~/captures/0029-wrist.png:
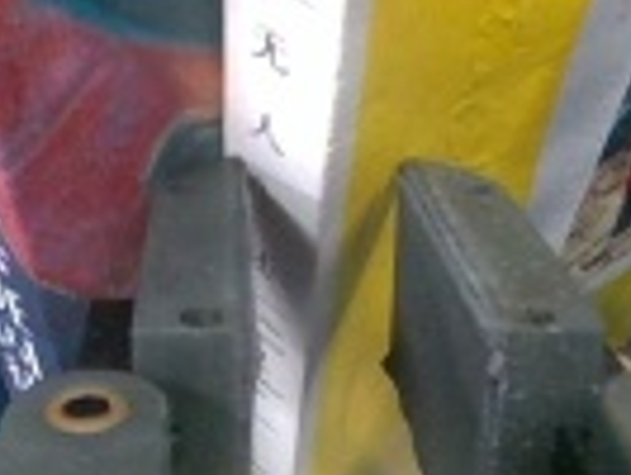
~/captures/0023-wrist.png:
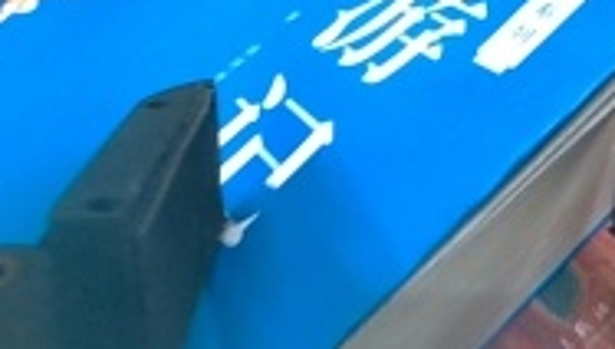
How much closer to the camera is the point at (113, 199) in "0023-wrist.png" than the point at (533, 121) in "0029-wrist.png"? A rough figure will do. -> 0.05 metres
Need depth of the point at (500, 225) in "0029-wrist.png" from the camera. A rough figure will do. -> About 0.09 metres
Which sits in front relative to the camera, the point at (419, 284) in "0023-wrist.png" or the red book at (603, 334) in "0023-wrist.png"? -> The point at (419, 284) in "0023-wrist.png"
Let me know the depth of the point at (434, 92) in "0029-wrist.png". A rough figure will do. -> About 0.09 metres
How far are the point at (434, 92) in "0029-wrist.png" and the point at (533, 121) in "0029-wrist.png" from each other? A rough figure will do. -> About 0.03 metres
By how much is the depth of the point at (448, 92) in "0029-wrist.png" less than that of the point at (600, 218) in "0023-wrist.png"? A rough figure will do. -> 0.02 metres
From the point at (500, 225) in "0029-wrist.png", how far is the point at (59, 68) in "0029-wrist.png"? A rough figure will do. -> About 0.04 metres
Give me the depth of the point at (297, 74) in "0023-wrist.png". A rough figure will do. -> About 0.12 metres
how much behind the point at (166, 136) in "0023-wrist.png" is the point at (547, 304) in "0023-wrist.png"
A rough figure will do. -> About 0.04 metres
